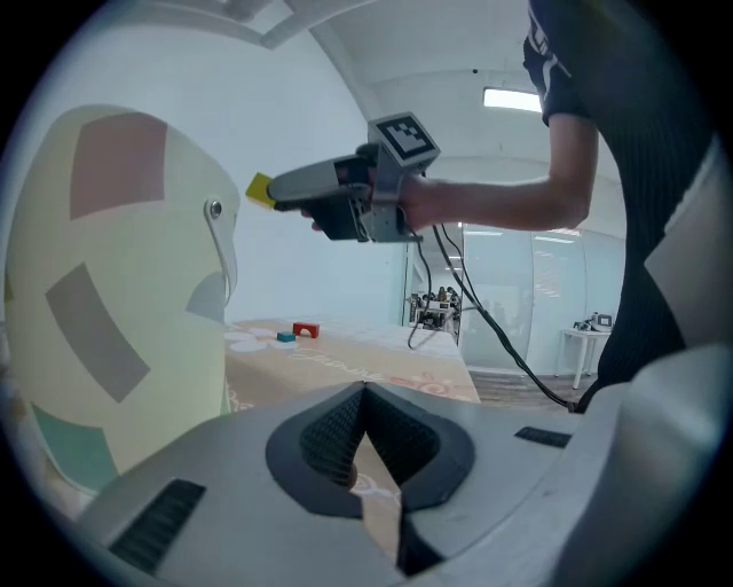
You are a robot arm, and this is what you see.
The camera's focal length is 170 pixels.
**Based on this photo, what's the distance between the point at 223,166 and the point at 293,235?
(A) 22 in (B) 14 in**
(B)

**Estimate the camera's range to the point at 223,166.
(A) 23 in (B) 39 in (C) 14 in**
(C)

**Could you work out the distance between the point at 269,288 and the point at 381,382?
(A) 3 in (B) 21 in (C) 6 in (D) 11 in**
(B)

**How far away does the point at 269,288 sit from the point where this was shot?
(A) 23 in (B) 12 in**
(A)

